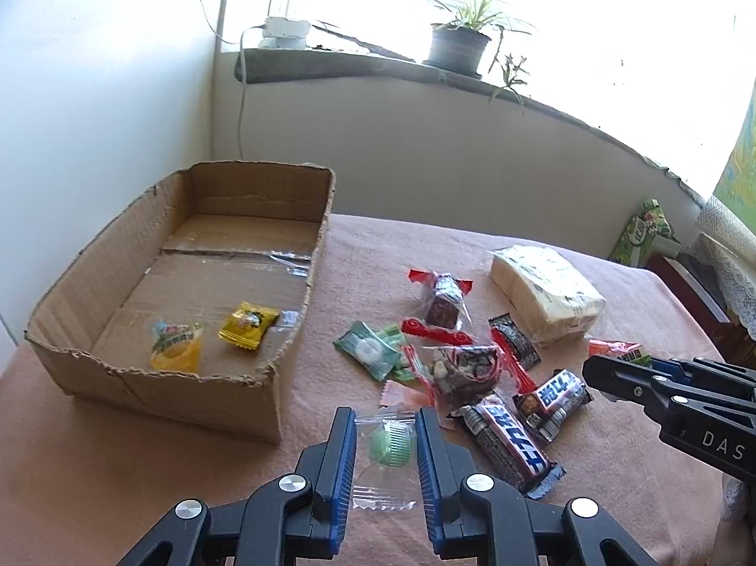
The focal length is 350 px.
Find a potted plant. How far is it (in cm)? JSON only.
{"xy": [459, 41], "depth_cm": 52.3}
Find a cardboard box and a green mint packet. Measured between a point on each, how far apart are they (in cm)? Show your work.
Cardboard box: pixel (219, 235), depth: about 29.3 cm
Green mint packet: pixel (359, 342), depth: about 23.0 cm
Gap in the image plane: about 17.1 cm
Depth gap = 29.3 - 23.0 = 6.3 cm
Total distance = sqrt(gap in the image plane^2 + depth gap^2) = sqrt(17.1^2 + 6.3^2) = 18.2 cm
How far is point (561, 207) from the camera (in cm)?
79.8
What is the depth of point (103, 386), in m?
0.131
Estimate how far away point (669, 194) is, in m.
0.766
